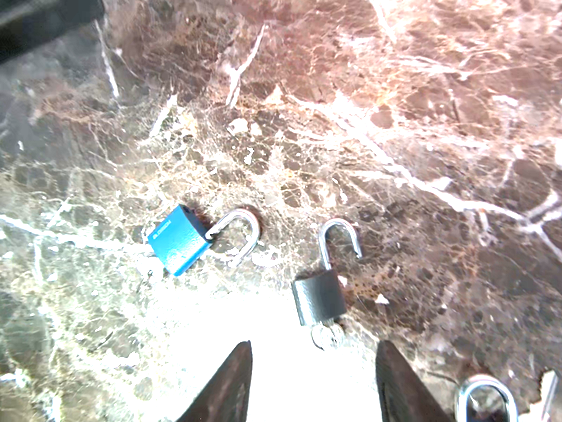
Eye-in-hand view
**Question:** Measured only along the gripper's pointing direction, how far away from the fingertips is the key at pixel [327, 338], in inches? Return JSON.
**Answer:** {"result_in": 1.9}

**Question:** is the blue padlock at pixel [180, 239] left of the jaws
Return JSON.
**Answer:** {"result": true}

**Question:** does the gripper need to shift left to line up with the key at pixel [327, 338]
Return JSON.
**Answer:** {"result": false}

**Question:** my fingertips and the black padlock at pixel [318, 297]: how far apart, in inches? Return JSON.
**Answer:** {"result_in": 2.3}

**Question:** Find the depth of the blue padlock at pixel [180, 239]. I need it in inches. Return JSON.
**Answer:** {"result_in": 6.7}

